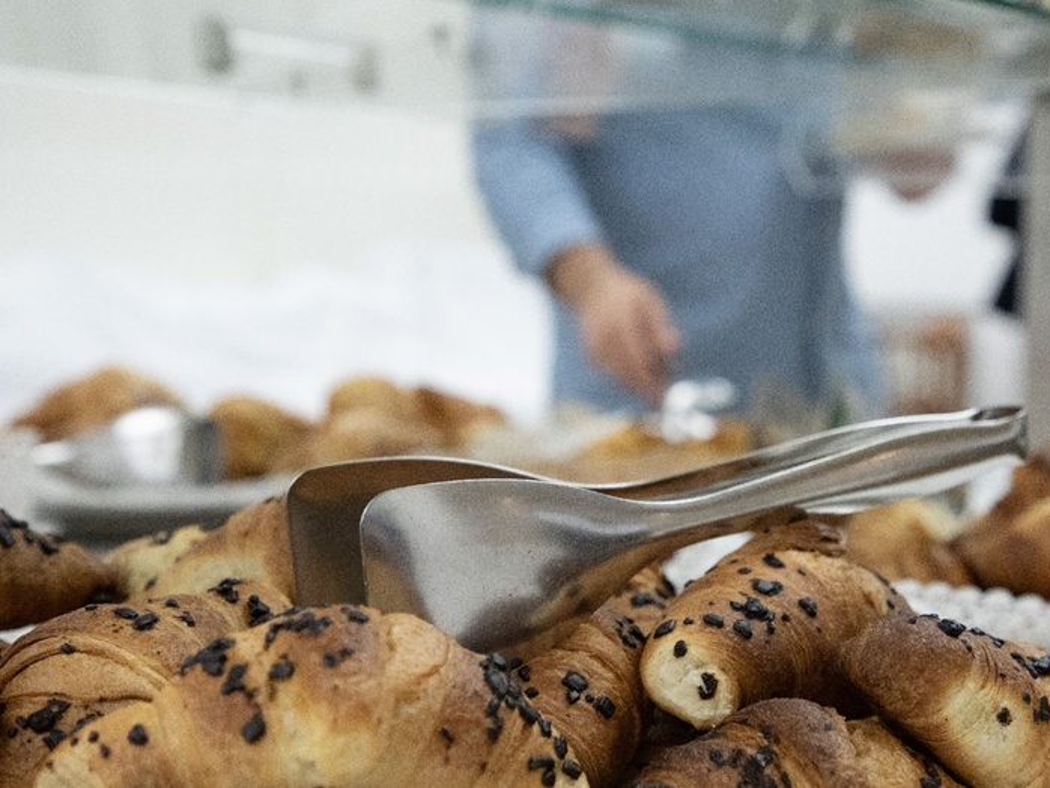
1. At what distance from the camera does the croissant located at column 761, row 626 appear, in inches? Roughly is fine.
In this image, the depth of the croissant located at column 761, row 626 is roughly 21 inches.
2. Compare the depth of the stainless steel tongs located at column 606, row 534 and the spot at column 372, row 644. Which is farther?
Of the stainless steel tongs located at column 606, row 534 and the spot at column 372, row 644, the camera is farther from the stainless steel tongs located at column 606, row 534.
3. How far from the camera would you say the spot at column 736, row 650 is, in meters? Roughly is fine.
The camera is separated from the spot at column 736, row 650 by 0.53 meters.
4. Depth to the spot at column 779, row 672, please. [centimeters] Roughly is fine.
The estimated depth of the spot at column 779, row 672 from the camera is 53 centimeters.
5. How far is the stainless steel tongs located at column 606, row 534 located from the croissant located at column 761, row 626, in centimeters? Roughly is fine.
The estimated distance from the croissant located at column 761, row 626 to the stainless steel tongs located at column 606, row 534 is 5 centimeters.
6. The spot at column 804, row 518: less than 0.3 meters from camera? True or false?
false
